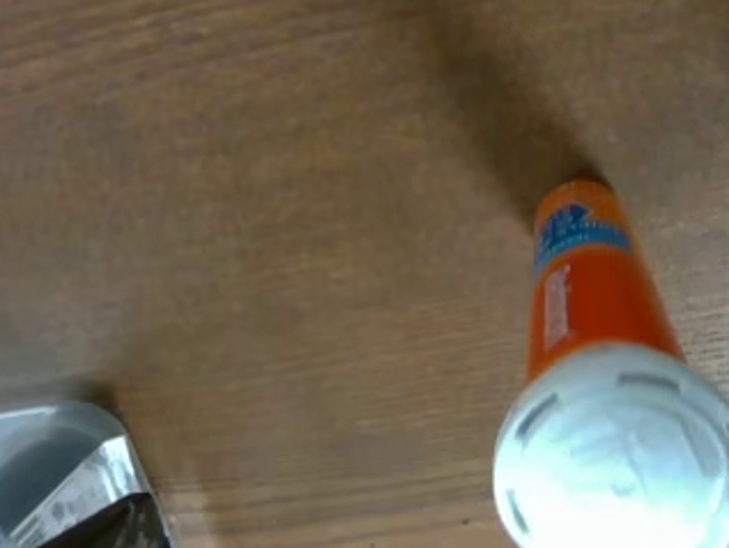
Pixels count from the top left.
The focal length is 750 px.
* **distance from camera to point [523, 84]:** 0.21 m
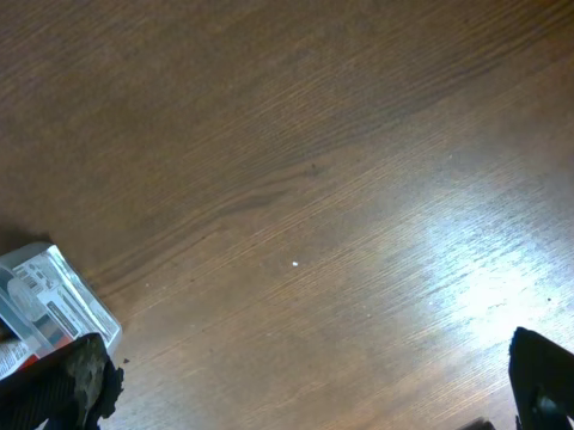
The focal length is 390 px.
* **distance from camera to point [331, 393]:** 0.38 m
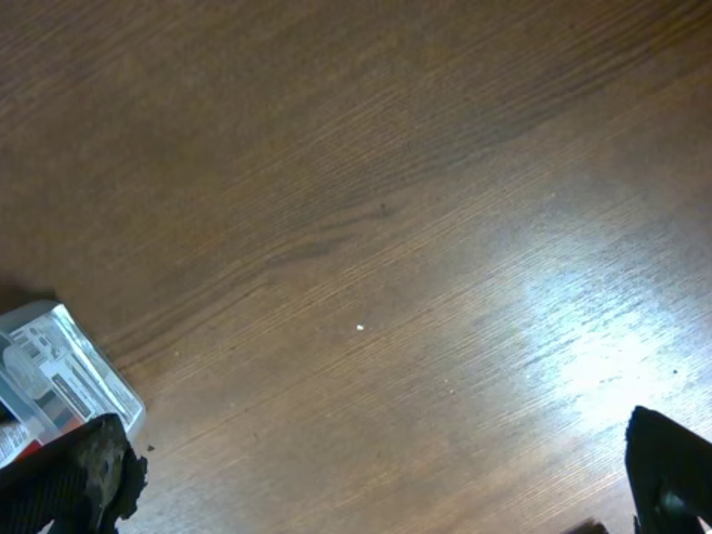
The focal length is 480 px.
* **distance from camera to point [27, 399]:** 0.25 m
